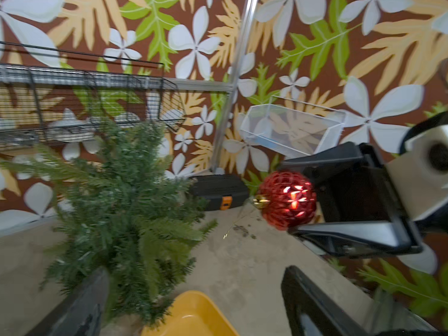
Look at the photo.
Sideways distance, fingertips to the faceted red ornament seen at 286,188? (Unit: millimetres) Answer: right 80 millimetres
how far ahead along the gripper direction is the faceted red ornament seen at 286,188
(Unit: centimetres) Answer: 9.0 centimetres
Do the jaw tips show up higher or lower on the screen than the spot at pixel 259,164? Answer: lower
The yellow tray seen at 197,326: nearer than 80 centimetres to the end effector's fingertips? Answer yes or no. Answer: yes
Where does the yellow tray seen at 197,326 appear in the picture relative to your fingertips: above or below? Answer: below
